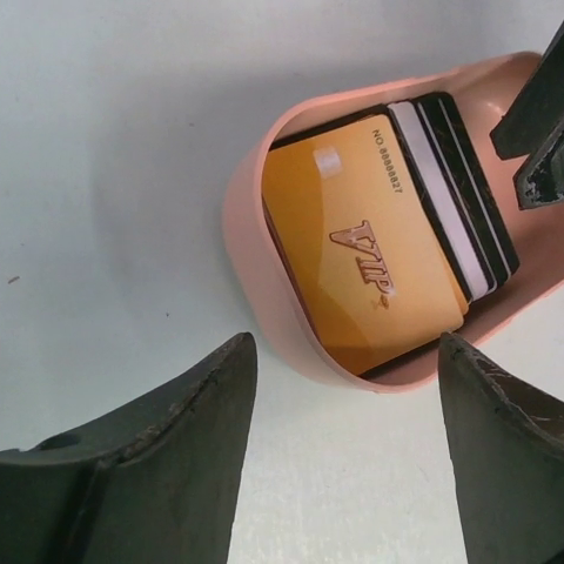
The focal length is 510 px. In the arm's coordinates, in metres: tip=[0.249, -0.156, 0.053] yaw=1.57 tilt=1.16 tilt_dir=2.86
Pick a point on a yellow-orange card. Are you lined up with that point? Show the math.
Yellow-orange card: at (371, 273)
Where the gripper would land if it went straight down: (304, 349)
Error right in the image ≈ 0.023 m
Error up in the image ≈ 0.028 m
Image right, in the arm's axes = (cos(yaw), sin(yaw)) = (cos(1.57), sin(1.57)) = (0.001, 1.000)
Image up, in the arm's axes = (-sin(yaw), cos(yaw)) = (-1.000, 0.001)
Move = error right × image right + error up × image up = 0.023 × (0.001, 1.000) + 0.028 × (-1.000, 0.001) = (-0.028, 0.023) m
New position = tip + move = (0.249, -0.156) + (-0.028, 0.023) = (0.221, -0.133) m
Length of the move = √((-0.028)² + 0.023²) = 0.036 m
Lined up (within 0.02 m)? 0.036 ≥ 0.02, so no
